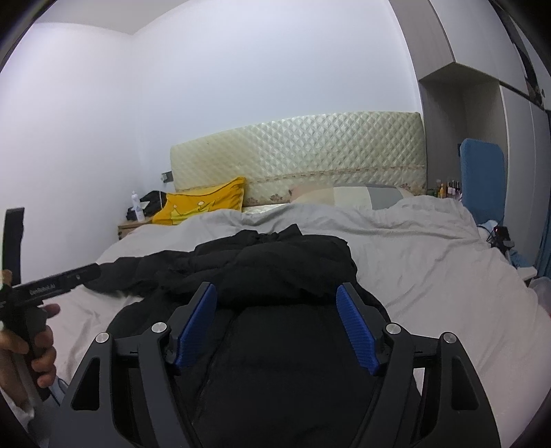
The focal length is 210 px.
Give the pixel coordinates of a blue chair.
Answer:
(482, 179)

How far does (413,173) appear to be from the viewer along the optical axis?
1020mm

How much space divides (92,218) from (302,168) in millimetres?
1502

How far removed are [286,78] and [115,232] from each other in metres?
1.655

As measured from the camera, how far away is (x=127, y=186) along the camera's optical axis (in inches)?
56.58

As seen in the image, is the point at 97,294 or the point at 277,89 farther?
the point at 277,89

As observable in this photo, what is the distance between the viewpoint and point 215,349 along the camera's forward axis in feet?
0.875

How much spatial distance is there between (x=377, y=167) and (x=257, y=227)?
2.561ft

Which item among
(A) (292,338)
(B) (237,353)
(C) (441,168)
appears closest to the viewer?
(B) (237,353)

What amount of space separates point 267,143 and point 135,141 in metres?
1.244

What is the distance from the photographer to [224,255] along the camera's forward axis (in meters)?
0.465

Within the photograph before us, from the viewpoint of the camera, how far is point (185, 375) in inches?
8.51

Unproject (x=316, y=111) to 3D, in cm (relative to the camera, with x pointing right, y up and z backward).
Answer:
(25.3, 71.3, -111.3)

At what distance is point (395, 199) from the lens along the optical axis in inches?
32.16

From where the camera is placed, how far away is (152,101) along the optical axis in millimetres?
1296

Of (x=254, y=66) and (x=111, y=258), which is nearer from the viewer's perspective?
(x=111, y=258)

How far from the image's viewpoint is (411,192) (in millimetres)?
1060

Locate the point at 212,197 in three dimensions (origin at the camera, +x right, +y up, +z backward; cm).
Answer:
(-36.4, 19.1, -120.3)
